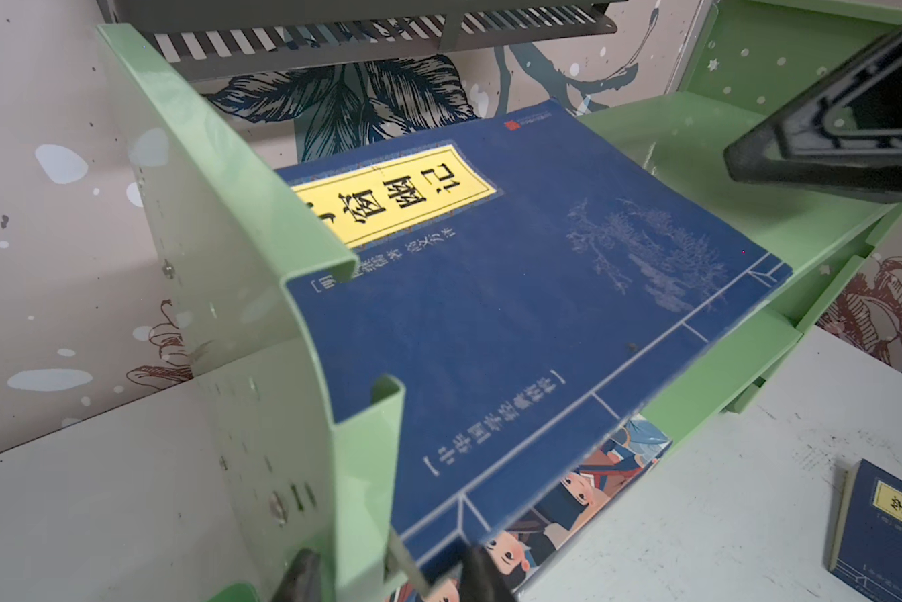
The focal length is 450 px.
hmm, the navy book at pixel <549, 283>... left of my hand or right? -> right
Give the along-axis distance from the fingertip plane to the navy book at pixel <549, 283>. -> 7.6 cm
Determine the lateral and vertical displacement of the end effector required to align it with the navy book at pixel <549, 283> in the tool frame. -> 5.5 cm right; 2.6 cm up
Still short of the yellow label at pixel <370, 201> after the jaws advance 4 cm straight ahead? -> yes
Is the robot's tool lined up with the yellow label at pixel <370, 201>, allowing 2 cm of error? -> no
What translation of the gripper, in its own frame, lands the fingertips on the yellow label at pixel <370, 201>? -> 0.4 cm left; 4.4 cm up; 10.6 cm forward
